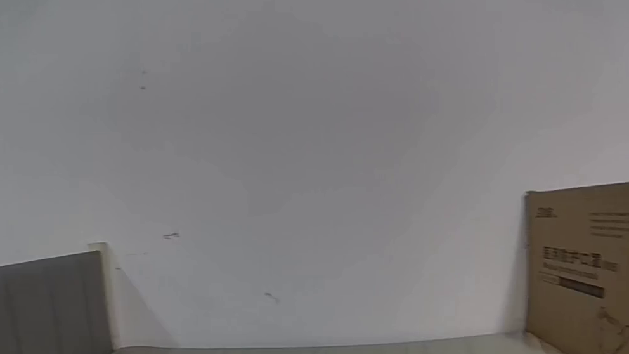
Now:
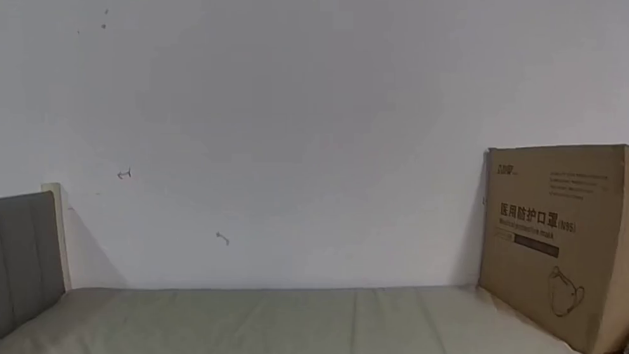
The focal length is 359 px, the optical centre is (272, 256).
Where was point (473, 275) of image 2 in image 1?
[520, 321]
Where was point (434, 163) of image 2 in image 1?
[476, 212]
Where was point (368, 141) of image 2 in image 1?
[411, 194]
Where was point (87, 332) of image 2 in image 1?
out of view
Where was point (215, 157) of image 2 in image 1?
[262, 217]
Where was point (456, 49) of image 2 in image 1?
[489, 95]
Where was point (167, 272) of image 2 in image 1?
[216, 331]
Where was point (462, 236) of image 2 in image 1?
[507, 283]
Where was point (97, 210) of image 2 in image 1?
[145, 270]
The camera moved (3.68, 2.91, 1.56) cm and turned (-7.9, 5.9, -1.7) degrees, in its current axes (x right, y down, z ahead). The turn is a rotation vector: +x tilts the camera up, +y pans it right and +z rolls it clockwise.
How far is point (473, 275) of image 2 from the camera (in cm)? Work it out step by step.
Same point in image 1: (520, 321)
Lens distortion: too large to triangulate
Depth ≈ 118.3 cm
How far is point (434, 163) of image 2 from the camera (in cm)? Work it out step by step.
Same point in image 1: (476, 212)
Lens distortion: too large to triangulate
Depth ≈ 109.3 cm
